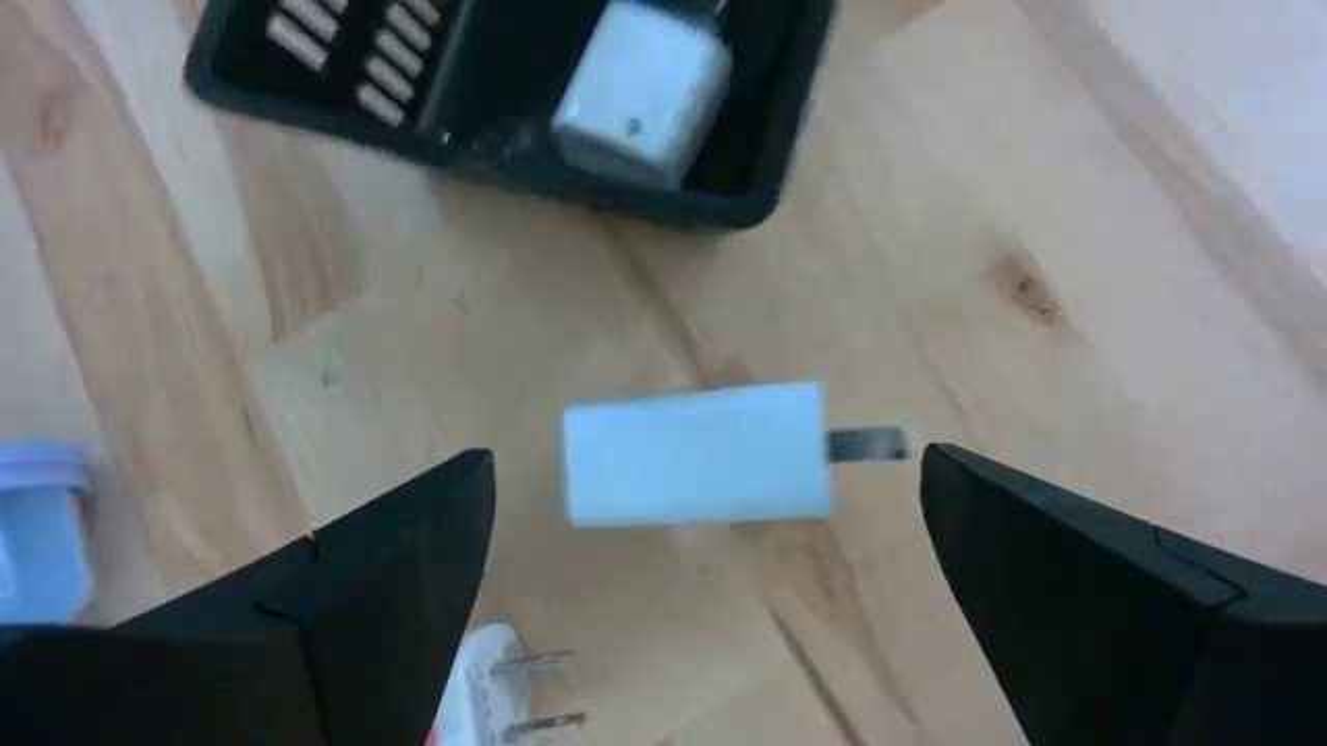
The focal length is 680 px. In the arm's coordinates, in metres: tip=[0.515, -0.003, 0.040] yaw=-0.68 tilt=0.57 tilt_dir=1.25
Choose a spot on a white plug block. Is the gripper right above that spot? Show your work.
White plug block: at (695, 450)
Going straight down, the gripper lands at: (729, 482)
Error right in the image ≈ -0.006 m
Error up in the image ≈ 0.006 m
Image right, in the arm's axes = (cos(yaw), sin(yaw)) = (cos(-0.68), sin(-0.68)) = (0.778, -0.629)
Image up, in the arm's axes = (-sin(yaw), cos(yaw)) = (0.629, 0.778)
Move = error right × image right + error up × image up = -0.006 × (0.778, -0.629) + 0.006 × (0.629, 0.778) = (-0.001, 0.008) m
Target = tip + move = (0.515, -0.003) + (-0.001, 0.008) = (0.514, 0.005) m
Distance to move = √((-0.001)² + 0.008²) = 0.008 m
Lined up (within 0.02 m)? 0.008 < 0.02, so yes
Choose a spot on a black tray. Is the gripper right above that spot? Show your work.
Black tray: at (372, 75)
Going straight down, the gripper lands at: (729, 482)
Error right in the image ≈ -0.082 m
Error up in the image ≈ 0.092 m
Image right, in the arm's axes = (cos(yaw), sin(yaw)) = (cos(-0.68), sin(-0.68)) = (0.778, -0.629)
Image up, in the arm's axes = (-sin(yaw), cos(yaw)) = (0.629, 0.778)
Move = error right × image right + error up × image up = -0.082 × (0.778, -0.629) + 0.092 × (0.629, 0.778) = (-0.006, 0.123) m
Target = tip + move = (0.515, -0.003) + (-0.006, 0.123) = (0.509, 0.120) m
Distance to move = √((-0.006)² + 0.123²) = 0.123 m
Lined up (within 0.02 m)? 0.123 ≥ 0.02, so no
